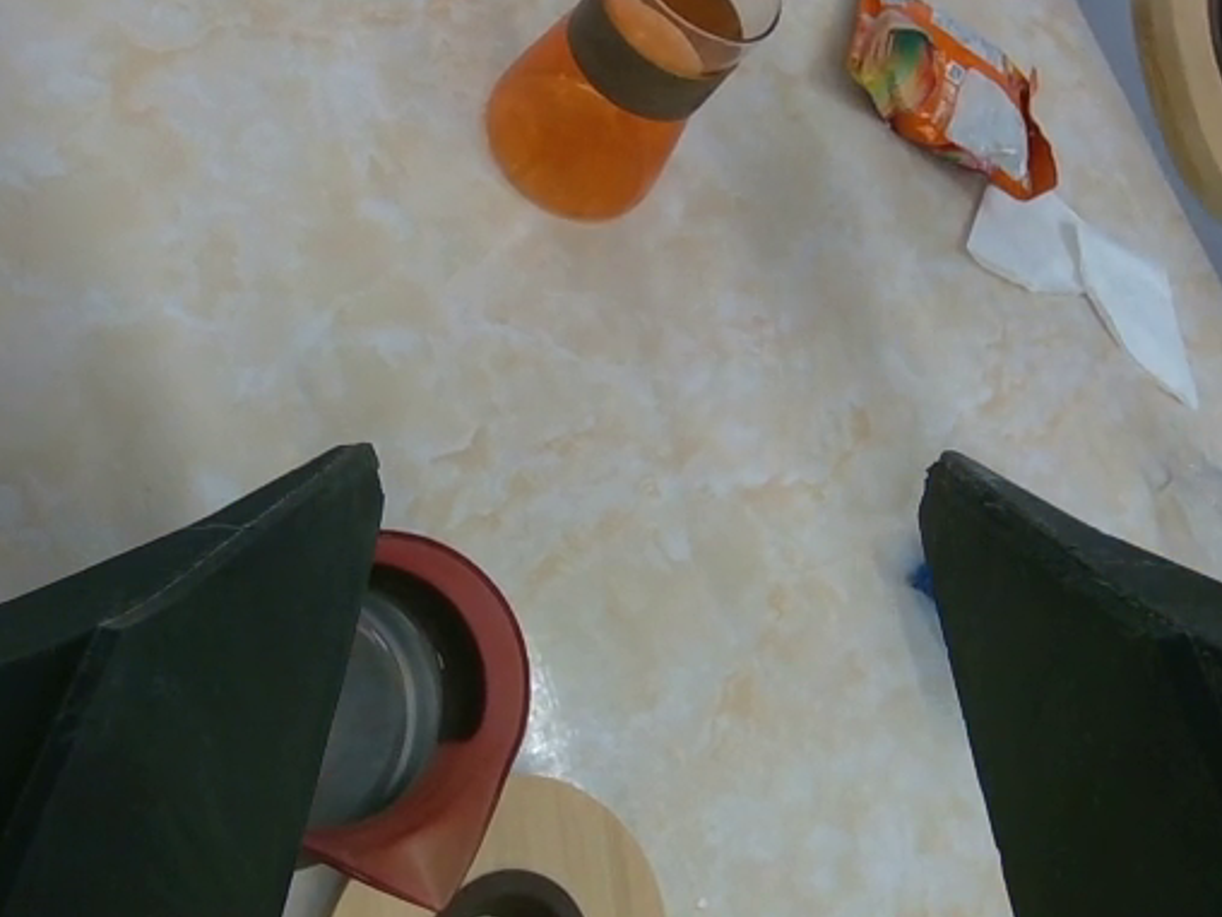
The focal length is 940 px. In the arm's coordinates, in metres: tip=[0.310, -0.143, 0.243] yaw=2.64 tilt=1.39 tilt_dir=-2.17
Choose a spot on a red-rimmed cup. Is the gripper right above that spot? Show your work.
Red-rimmed cup: pixel (434, 703)
Spot straight below the gripper: (346, 681)
Gap right in the image ≈ 0.015 m
Gap up in the image ≈ -0.015 m
Image right, in the arm's axes = (cos(yaw), sin(yaw)) = (cos(2.64), sin(2.64)) = (-0.877, 0.481)
Image up, in the arm's axes = (-sin(yaw), cos(yaw)) = (-0.481, -0.877)
Move = gap right × image right + gap up × image up = 0.015 × (-0.877, 0.481) + (-0.015) × (-0.481, -0.877) = (-0.006, 0.020) m
Goal = tip + move = (0.310, -0.143) + (-0.006, 0.020) = (0.304, -0.123) m
Length of the move = √((-0.006)² + 0.020²) = 0.021 m
Lined up (within 0.02 m)? 0.021 ≥ 0.02, so no
